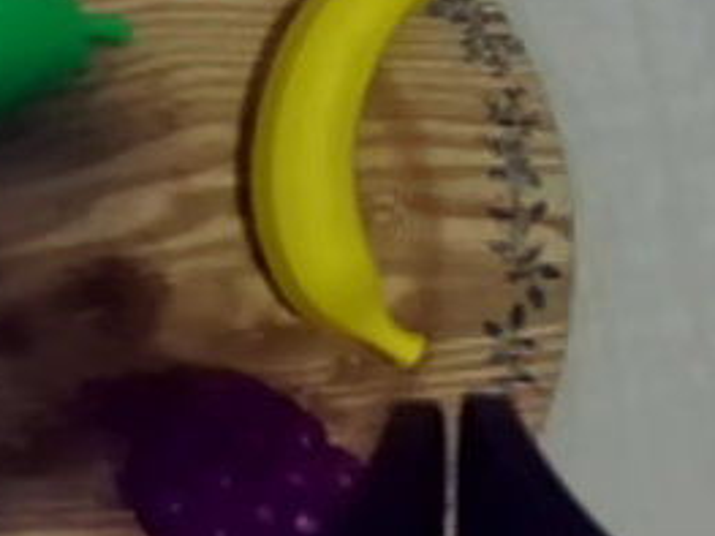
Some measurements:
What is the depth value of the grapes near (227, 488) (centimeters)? I'd say 33.2cm.
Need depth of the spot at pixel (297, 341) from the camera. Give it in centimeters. 38.9cm.
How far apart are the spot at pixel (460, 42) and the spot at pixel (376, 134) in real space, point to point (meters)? Straight line: 0.051m.
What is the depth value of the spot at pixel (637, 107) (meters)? Roughly 0.423m.
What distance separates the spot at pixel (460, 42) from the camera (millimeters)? Roughly 405mm from the viewpoint.
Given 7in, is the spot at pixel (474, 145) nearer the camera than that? No
